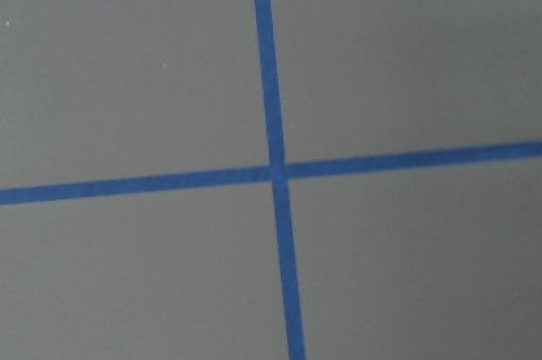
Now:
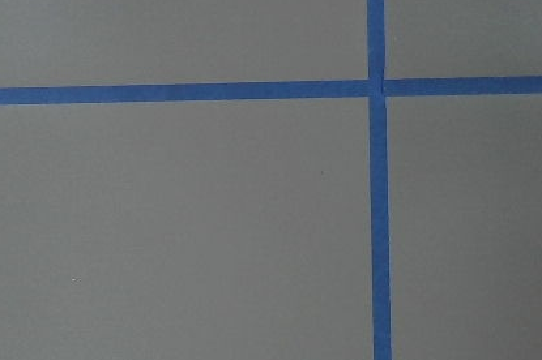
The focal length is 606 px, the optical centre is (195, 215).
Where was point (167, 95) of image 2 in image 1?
[83, 192]
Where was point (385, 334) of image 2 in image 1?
out of view
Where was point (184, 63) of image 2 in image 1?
[97, 161]
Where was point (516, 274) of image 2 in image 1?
[425, 341]
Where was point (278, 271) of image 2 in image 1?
[199, 353]
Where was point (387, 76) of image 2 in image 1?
[287, 160]
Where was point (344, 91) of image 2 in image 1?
[248, 178]
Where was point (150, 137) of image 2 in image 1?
[70, 233]
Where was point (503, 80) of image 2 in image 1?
[397, 156]
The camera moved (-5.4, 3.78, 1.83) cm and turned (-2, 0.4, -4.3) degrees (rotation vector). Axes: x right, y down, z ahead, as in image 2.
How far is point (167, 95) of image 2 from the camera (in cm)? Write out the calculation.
In image 1: (83, 192)
Lens distortion: small
Corrected for the turn = (83, 192) rotated by (2, -0.4, 4.3) degrees = (81, 162)
Parallax in x = 81 - 167 = -86 px
Pixels from centre = 81 - 195 = -114 px
Depth = (focal length * move right - pixels from centre * move ahead) / parallax = (606 * (-5.4) - (-114) * 1.83) / (-86) = (-3272.4 - (-208.62)) / (-86) = -3063.78 / (-86) = 35.6 cm
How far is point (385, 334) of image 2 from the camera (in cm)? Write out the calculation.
In image 1: out of view, so can't triangulate
Estimated depth: about 34.6 cm
